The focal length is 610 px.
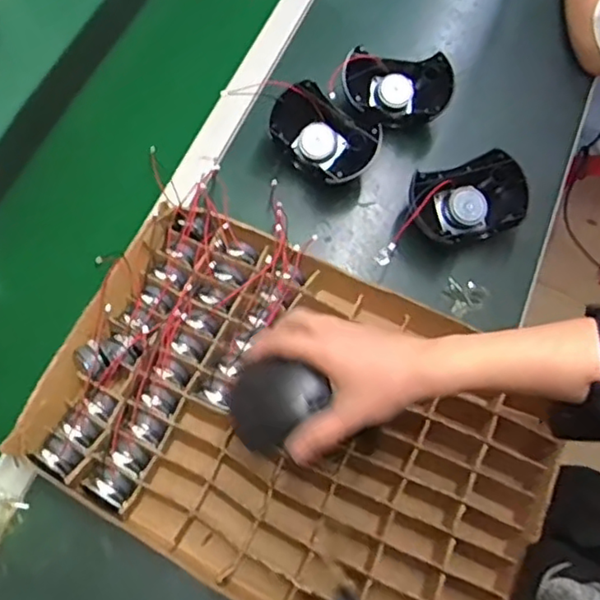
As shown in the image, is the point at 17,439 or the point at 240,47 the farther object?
the point at 240,47

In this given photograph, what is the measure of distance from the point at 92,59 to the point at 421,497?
696 mm

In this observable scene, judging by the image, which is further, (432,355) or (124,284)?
(124,284)

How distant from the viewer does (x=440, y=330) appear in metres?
0.669

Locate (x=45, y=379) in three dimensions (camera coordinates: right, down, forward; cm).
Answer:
(-26.0, 7.7, 61.7)

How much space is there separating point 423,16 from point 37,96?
566 mm

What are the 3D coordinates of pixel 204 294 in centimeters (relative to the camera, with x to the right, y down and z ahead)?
(-10.5, -1.0, 64.9)

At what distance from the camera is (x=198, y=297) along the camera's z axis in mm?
642

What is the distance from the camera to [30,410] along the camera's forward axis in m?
0.609

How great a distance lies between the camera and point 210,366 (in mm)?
626

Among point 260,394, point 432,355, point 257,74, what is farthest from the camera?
point 257,74

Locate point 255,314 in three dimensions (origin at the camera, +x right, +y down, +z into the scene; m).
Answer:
(-0.050, 0.011, 0.645)

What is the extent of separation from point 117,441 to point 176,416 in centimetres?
6.0

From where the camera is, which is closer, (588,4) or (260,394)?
(260,394)

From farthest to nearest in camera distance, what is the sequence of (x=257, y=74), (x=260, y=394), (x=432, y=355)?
(x=257, y=74) > (x=260, y=394) > (x=432, y=355)

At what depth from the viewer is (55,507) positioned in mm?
632

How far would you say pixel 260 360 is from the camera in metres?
0.529

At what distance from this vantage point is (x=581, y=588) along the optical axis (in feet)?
1.568

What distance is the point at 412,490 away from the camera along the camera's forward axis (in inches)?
26.13

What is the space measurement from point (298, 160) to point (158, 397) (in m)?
0.319

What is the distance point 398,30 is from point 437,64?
15.7 centimetres

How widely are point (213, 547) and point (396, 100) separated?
540 millimetres

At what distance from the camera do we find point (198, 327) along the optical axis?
0.641 metres
